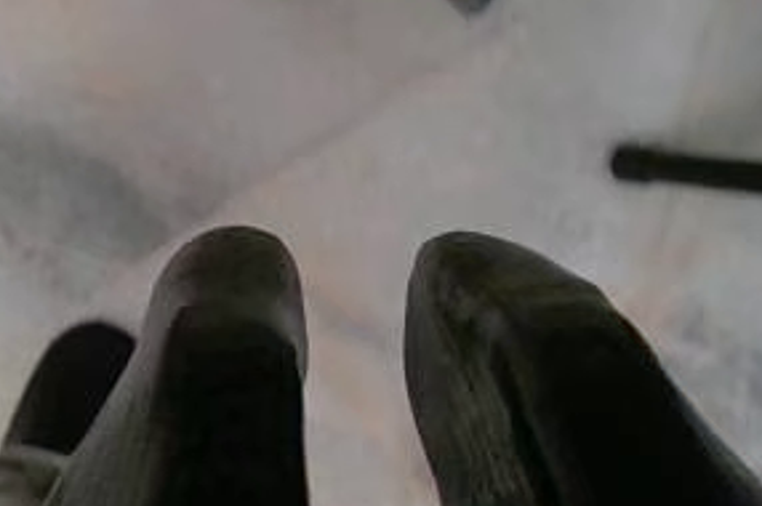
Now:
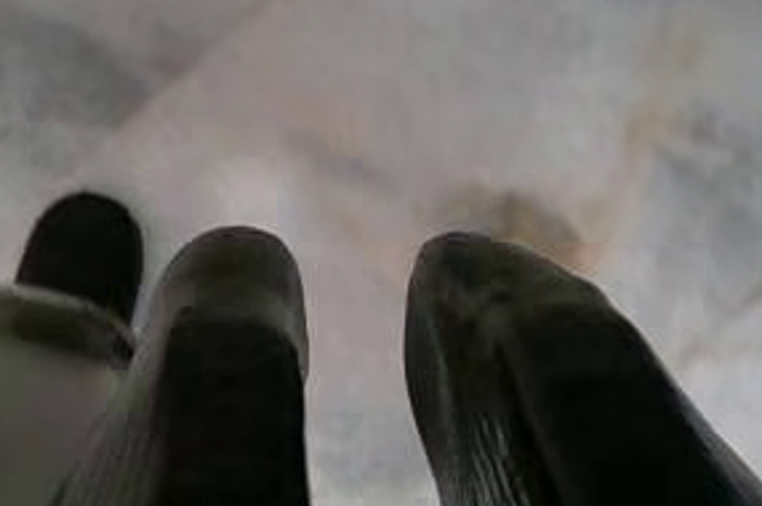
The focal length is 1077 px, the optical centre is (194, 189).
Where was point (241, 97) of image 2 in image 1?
hidden
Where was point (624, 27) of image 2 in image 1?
[626, 224]
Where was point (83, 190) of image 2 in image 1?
[98, 319]
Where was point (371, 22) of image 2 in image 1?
[387, 192]
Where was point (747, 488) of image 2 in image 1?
on the gripper
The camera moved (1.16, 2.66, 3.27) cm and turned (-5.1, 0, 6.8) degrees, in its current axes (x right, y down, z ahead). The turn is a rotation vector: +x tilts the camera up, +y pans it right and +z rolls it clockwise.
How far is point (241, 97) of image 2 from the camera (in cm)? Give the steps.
Match in image 1: hidden, so can't triangulate
Estimated depth ≈ 64.1 cm
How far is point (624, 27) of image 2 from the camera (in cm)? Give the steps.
Match in image 1: (626, 224)
Lens distortion: small
Without the rotation = (626, 224) rotated by (5.1, 0, -6.8) degrees = (623, 77)
Shift in y = 77 - 27 = 50 px
Pixels from centre = 77 - 189 = -112 px
Depth = (focal length × move down - pixels from centre × move ahead) / shift = (1077 × 2.66 - (-112) × 3.27) / 50 = (2864.82 - (-366.24)) / 50 = 3231.06 / 50 = 64.6 cm
